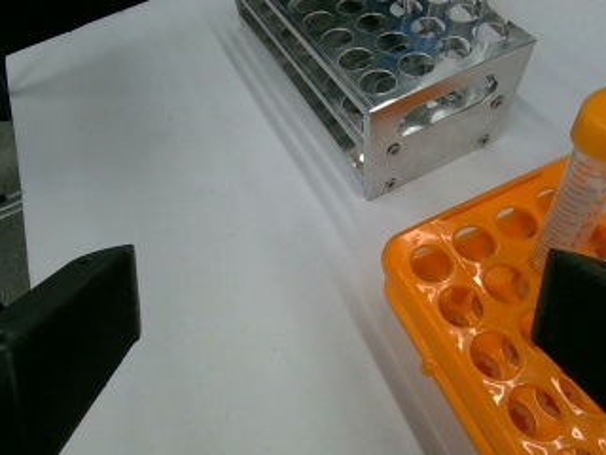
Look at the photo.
Need to know how much deeper point (534,59) is than point (108,262). The gap is 9.2 inches.
Need to know how much deeper point (207,59) is than point (360,131). The gap is 5.6 inches.
Need to know how much deeper point (249,181) is than point (353,114). The gap is 2.3 inches.
Is point (216,192) in excess of 20 inches from the lens? Nope
